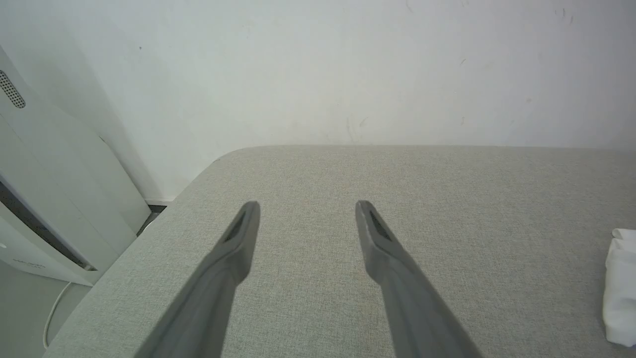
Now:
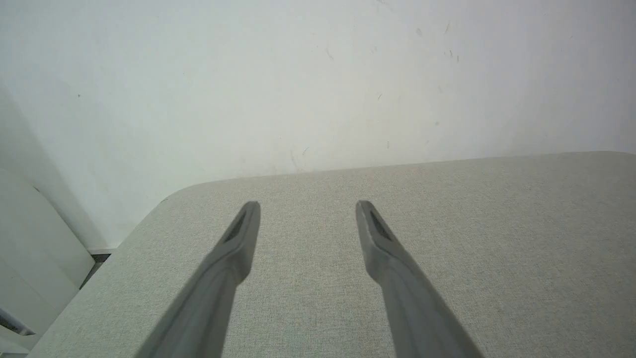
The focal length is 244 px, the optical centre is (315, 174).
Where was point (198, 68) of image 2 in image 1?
[257, 22]
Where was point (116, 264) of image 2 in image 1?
[168, 221]
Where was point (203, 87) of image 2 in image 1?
[261, 44]
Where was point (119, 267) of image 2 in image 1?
[170, 224]
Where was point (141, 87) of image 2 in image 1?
[198, 41]
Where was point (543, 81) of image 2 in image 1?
out of view
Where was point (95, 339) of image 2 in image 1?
[144, 296]
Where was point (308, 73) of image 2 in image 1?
[378, 30]
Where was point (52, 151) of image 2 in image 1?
[116, 104]
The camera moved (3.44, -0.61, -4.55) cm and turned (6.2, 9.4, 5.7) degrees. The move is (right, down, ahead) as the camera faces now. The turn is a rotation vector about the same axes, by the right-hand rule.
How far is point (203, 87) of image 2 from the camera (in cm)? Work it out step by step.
Same point in image 1: (261, 44)
Lens distortion: small
Corrected for the turn = (261, 44) rotated by (-6.2, -9.4, -5.7) degrees = (209, 78)
Disparity in y = 78 - 87 = -9 px, too small to triangulate
Depth ≈ 59.3 cm
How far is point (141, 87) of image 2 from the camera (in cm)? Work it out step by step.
Same point in image 1: (198, 41)
Lens distortion: small
Corrected for the turn = (198, 41) rotated by (-6.2, -9.4, -5.7) degrees = (139, 77)
Disparity in y = 77 - 87 = -10 px
Pixels from centre = 77 - 174 = -97 px
Depth = (focal length * move down - pixels from centre * move ahead) / disparity = (244 * (-0.61) - (-97) * (-4.55)) / (-10) = (-148.84 - 441.35) / (-10) = -590.19 / (-10) = 59.0 cm
